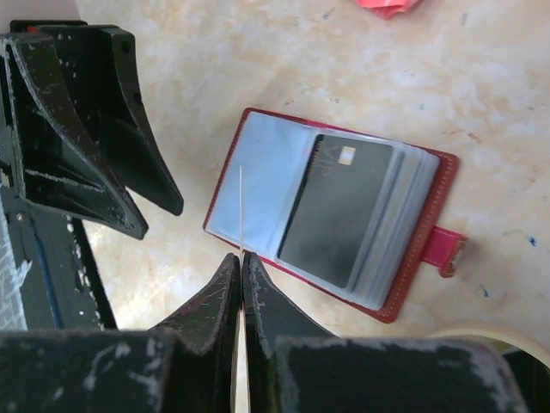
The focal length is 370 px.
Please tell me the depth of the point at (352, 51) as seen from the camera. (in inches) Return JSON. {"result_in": 10.2}
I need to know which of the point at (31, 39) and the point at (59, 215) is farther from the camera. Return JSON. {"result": "point at (59, 215)"}
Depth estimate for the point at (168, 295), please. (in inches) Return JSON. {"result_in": 12.3}
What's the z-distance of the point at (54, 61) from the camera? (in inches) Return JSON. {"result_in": 7.5}
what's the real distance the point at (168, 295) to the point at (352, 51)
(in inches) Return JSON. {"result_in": 9.4}
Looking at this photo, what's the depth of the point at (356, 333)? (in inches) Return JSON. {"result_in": 9.1}
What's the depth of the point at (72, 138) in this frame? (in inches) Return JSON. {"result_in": 7.7}
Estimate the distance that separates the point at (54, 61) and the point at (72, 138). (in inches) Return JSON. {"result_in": 1.6}
